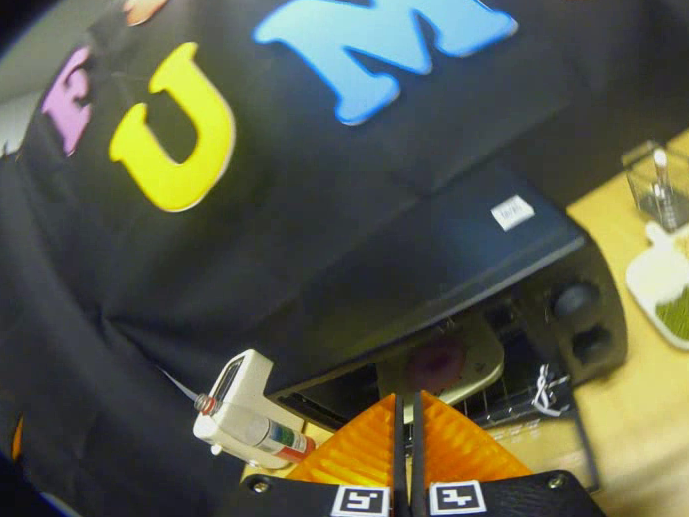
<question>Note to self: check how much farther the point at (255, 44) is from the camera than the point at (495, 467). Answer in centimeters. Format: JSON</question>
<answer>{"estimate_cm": 31.7}</answer>
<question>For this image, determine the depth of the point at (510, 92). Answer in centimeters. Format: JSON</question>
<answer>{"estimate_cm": 35.8}</answer>
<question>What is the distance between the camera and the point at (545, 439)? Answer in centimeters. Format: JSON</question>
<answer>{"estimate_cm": 19.7}</answer>
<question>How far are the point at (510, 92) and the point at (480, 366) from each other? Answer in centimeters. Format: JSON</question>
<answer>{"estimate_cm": 42.0}</answer>
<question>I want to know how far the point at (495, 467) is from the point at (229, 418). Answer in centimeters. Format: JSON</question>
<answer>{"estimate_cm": 40.2}</answer>
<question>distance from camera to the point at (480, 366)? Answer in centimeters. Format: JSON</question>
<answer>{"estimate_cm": 27.5}</answer>
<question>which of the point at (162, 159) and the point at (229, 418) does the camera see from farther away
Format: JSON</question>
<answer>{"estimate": "point at (162, 159)"}</answer>
